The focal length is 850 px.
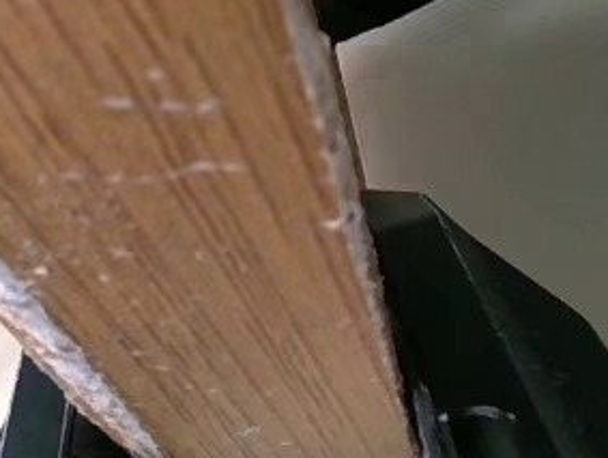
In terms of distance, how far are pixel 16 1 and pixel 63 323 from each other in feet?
0.071

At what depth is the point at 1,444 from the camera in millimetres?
69

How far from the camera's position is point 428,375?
0.215ft

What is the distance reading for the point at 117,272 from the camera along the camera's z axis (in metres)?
0.054

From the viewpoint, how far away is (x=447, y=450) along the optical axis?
63mm

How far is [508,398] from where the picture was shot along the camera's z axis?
0.064 m

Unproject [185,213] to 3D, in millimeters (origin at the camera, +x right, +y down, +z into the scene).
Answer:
(-8, -1, 54)

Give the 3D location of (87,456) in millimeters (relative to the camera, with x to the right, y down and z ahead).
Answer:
(-17, 18, 67)

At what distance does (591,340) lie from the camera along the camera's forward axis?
70 millimetres

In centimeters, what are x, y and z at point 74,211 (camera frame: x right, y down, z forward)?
(-1.5, -0.1, 5.3)

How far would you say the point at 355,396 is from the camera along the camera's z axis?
0.064m

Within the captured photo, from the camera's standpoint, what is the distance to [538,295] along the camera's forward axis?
74mm

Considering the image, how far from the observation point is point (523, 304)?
0.072 metres

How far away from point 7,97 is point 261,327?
2.2 centimetres
